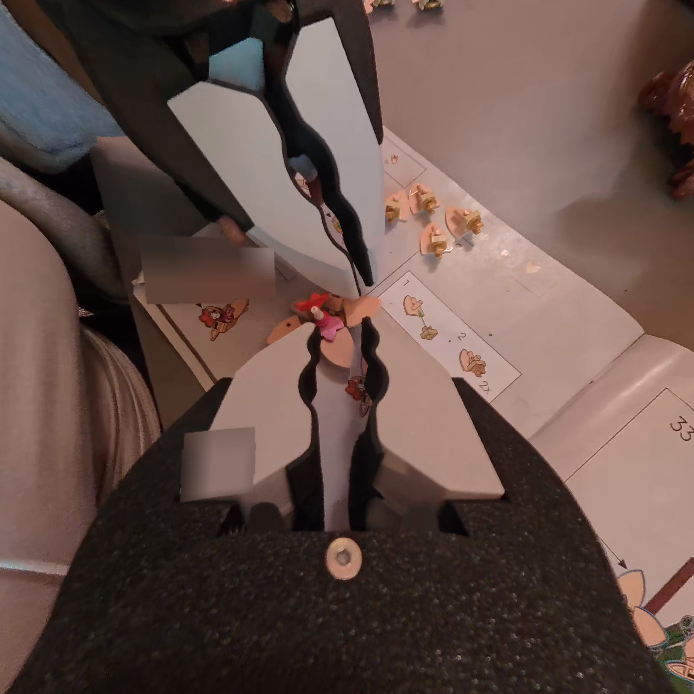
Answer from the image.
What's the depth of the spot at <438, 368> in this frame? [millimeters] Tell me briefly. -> 98 millimetres.
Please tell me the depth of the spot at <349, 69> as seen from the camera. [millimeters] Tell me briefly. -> Depth: 110 millimetres.
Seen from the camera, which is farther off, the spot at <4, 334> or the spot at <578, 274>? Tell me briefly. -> The spot at <578, 274>.
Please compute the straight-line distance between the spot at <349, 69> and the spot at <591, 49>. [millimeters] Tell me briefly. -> About 187 millimetres apart.
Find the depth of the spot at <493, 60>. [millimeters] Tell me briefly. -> 193 millimetres from the camera.
